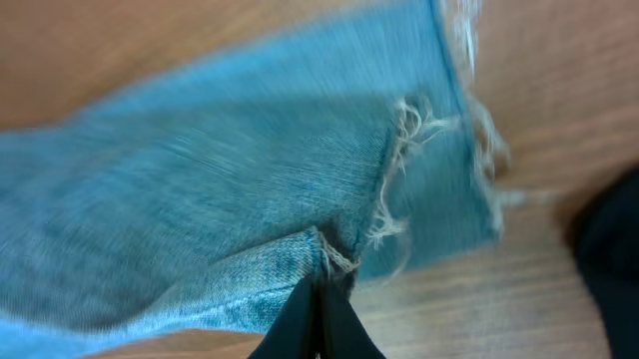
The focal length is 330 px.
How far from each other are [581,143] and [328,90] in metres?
0.12

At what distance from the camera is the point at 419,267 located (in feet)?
0.59

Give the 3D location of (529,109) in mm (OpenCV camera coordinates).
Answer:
(98, -32, 148)

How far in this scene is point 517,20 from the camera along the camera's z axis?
14.2cm

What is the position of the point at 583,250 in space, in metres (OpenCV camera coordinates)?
(0.126, 0.034, 0.151)

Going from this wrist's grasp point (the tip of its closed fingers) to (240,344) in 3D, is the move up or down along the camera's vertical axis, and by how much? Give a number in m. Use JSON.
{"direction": "down", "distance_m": 0.083}

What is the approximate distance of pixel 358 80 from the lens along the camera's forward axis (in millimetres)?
166

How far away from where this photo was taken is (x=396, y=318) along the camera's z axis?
189mm

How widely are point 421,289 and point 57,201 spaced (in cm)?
26.2

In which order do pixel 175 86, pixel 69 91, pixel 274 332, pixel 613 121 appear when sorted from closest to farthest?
pixel 274 332 → pixel 613 121 → pixel 175 86 → pixel 69 91

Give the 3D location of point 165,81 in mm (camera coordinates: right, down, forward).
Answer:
(-94, -60, 200)

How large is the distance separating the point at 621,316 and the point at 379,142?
0.14 m

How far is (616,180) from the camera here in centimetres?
14.4

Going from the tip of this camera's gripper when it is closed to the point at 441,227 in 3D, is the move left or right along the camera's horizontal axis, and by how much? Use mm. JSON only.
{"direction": "right", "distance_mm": 66}

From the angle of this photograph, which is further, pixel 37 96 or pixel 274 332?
pixel 37 96

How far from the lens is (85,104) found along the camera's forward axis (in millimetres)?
223

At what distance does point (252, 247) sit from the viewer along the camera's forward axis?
0.636 feet

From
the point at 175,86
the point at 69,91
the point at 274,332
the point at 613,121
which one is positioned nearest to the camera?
the point at 274,332

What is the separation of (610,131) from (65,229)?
1.108 feet

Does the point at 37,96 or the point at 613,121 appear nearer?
the point at 613,121

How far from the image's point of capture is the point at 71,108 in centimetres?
22.7

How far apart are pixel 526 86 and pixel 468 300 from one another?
113 mm

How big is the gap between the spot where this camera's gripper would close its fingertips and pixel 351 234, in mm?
85

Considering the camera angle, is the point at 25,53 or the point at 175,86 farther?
the point at 25,53

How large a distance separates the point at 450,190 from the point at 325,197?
0.07 m

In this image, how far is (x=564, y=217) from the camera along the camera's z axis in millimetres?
153

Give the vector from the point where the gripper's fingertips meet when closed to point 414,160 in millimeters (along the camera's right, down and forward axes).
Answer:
(51, -44, 72)
